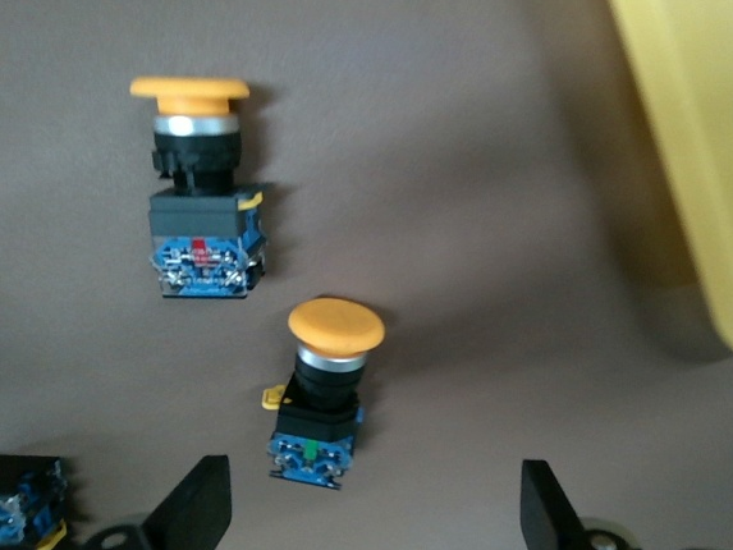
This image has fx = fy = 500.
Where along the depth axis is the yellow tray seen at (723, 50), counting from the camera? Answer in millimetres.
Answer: Approximately 187 mm.
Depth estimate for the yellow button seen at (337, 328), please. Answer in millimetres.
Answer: It's about 197 mm away.
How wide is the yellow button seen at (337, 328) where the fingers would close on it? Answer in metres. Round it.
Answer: Best guess: 0.04 m.
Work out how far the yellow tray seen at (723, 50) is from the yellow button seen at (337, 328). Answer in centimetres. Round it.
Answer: About 18 cm.
